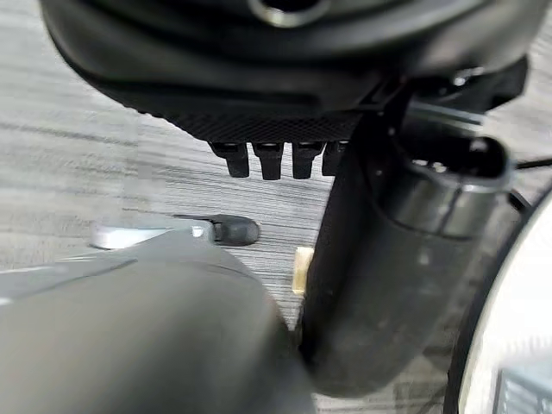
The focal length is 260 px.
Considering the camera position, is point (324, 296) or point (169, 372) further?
point (169, 372)

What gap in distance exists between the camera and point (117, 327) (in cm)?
9.5

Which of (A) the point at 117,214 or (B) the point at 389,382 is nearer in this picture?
(B) the point at 389,382

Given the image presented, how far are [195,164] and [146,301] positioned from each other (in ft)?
1.585

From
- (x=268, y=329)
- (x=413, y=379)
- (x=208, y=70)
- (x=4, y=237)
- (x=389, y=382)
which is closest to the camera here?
(x=208, y=70)

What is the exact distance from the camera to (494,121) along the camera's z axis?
722 millimetres

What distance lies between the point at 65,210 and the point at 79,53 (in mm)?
608

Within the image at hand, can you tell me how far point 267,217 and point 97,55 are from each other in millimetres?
533

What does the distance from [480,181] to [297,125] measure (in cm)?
4.7

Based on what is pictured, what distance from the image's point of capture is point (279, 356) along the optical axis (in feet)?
0.284

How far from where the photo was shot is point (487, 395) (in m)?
0.271

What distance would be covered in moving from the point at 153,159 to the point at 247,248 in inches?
10.55

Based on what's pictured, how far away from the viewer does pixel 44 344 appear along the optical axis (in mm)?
81

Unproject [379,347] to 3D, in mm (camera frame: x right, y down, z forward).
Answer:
(22, 32, 63)

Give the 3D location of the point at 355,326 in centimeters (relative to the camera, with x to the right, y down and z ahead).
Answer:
(1.5, 2.6, 6.1)

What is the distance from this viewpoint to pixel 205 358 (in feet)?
0.286

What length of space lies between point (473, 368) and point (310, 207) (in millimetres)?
397

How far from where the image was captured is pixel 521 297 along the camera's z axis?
0.274 meters

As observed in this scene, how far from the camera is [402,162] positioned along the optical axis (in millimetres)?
44

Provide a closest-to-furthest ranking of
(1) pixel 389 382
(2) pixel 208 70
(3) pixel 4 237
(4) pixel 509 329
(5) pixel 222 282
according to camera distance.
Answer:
(2) pixel 208 70, (1) pixel 389 382, (5) pixel 222 282, (4) pixel 509 329, (3) pixel 4 237

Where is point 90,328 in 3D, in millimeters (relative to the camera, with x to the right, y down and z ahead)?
(-71, 40, 92)

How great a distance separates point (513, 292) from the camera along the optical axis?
271mm
